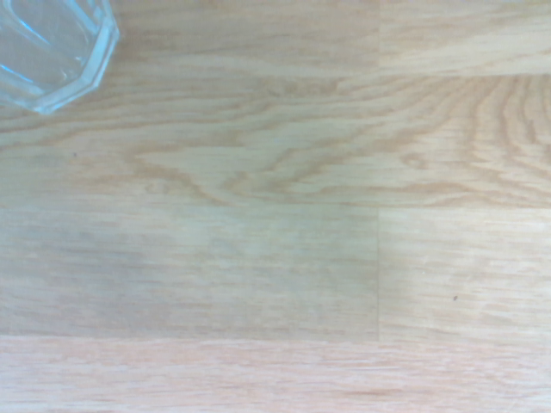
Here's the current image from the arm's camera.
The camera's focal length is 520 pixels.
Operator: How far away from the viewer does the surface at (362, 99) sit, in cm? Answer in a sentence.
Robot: The range from the camera to the surface at (362, 99) is 20.3 centimeters.
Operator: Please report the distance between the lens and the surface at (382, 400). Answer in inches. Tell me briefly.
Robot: The surface at (382, 400) is at a depth of 7.8 inches.
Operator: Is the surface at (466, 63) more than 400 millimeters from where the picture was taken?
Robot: nope
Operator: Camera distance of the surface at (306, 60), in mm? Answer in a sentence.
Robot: The surface at (306, 60) lies at roughly 206 millimeters from the camera.
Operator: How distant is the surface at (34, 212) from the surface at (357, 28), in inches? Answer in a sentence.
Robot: The vector from the surface at (357, 28) to the surface at (34, 212) has a length of 5.7 inches.
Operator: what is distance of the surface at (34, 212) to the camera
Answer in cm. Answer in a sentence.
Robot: The surface at (34, 212) appears at a camera distance of 20.7 centimeters.
